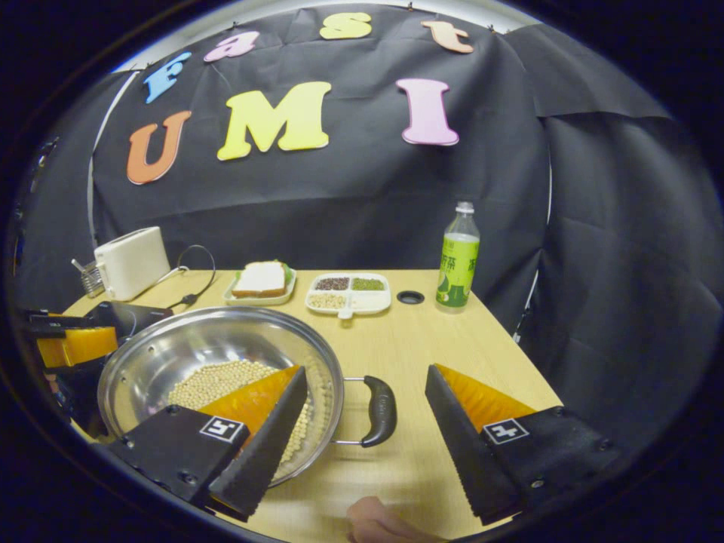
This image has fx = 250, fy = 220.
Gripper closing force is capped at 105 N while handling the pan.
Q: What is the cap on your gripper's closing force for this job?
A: The closing force is capped at 105 N.
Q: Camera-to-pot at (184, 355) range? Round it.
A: Approximately 24 centimeters.
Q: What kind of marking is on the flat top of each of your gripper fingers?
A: Black-and-white square tags
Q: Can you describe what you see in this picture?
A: Your two gripper fingers reach over a wooden table holding a metal pan of pale round beans, a sandwich on a dish, a divided tray of beans, a white appliance and a green-labelled bottle, with colourful letters on a black curtain behind.
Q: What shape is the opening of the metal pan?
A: The pan's opening is round.
